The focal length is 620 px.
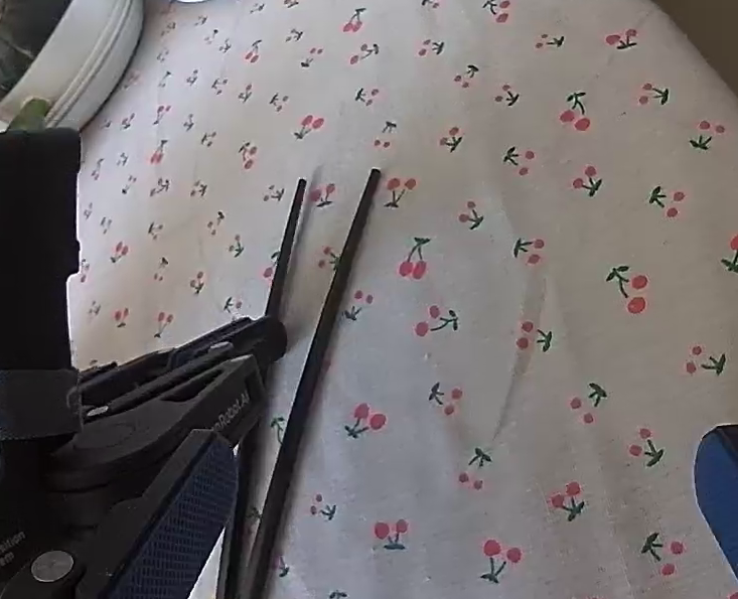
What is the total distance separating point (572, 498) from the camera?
0.598 feet

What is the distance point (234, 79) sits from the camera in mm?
354

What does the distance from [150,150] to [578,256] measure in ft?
0.948

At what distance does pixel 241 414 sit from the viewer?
6.54 inches

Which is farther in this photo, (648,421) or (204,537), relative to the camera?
(648,421)

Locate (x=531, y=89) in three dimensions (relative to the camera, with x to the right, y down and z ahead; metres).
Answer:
(0.065, -0.087, 0.239)

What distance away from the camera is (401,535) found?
21.2 cm

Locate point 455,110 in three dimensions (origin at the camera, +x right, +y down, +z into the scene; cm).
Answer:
(3.6, -8.2, 25.7)

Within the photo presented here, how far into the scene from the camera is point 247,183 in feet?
1.040

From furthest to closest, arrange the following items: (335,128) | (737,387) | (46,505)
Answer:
(335,128) → (737,387) → (46,505)

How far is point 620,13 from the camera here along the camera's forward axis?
22.7 centimetres

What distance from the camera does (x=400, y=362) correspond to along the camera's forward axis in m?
0.234

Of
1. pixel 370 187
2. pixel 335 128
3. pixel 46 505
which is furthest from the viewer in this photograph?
pixel 335 128

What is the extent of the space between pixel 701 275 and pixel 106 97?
0.426 meters

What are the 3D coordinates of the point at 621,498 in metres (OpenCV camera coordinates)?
(0.076, 0.063, 0.173)

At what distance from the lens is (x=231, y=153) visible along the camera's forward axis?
33.2 centimetres

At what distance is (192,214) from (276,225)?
0.067 metres

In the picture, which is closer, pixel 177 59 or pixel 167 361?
pixel 167 361

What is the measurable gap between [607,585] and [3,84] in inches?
19.48

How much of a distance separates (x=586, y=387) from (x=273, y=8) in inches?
11.87

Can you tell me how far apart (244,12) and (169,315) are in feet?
0.672

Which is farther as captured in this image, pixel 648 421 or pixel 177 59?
pixel 177 59

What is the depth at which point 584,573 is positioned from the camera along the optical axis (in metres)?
0.172
